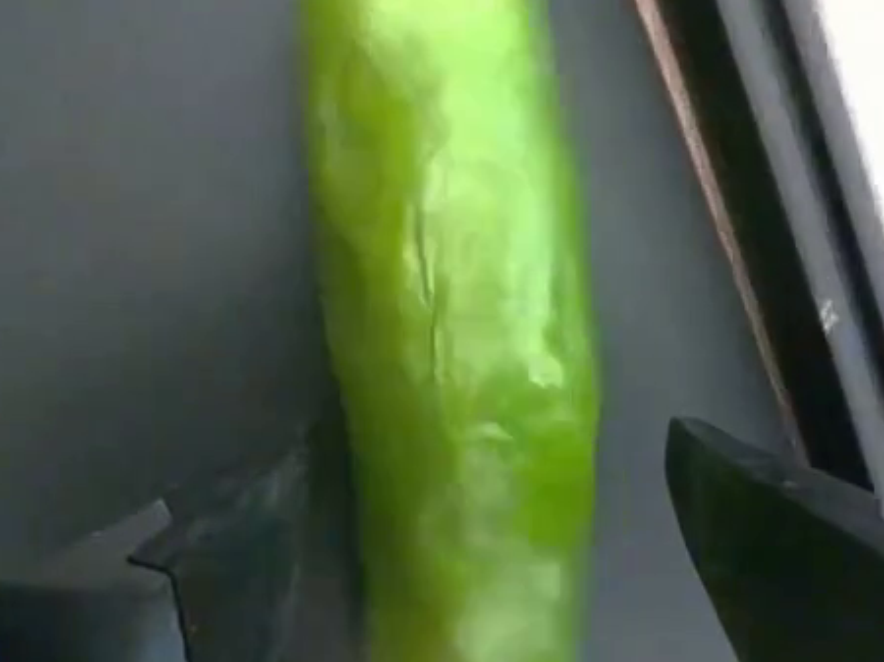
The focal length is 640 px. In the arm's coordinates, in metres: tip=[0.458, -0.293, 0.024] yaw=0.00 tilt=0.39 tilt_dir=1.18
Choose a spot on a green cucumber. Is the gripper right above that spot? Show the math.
Green cucumber: at (454, 334)
Going straight down, the gripper lands at: (501, 445)
Error right in the image ≈ -0.011 m
Error up in the image ≈ 0.019 m
Image right, in the arm's axes = (cos(yaw), sin(yaw)) = (cos(0.00), sin(0.00)) = (1.000, 0.000)
Image up, in the arm's axes = (-sin(yaw), cos(yaw)) = (0.000, 1.000)
Move = error right × image right + error up × image up = -0.011 × (1.000, 0.000) + 0.019 × (0.000, 1.000) = (-0.011, 0.019) m
Target = tip + move = (0.458, -0.293) + (-0.011, 0.019) = (0.447, -0.274) m
Length of the move = √((-0.011)² + 0.019²) = 0.022 m
Lined up (within 0.02 m)? 0.022 ≥ 0.02, so no
